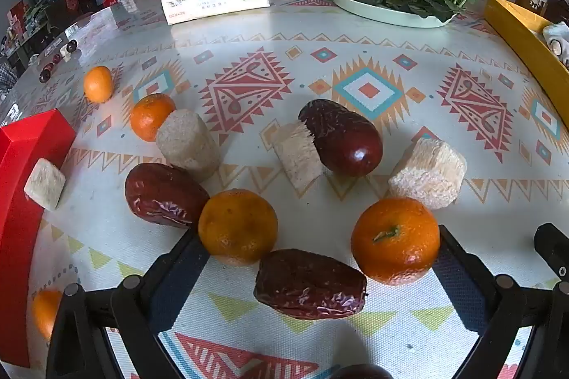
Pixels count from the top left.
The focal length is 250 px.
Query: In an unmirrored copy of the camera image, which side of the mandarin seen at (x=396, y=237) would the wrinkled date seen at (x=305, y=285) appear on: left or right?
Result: left
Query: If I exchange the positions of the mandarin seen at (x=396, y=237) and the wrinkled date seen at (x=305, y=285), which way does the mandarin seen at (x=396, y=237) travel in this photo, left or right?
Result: left
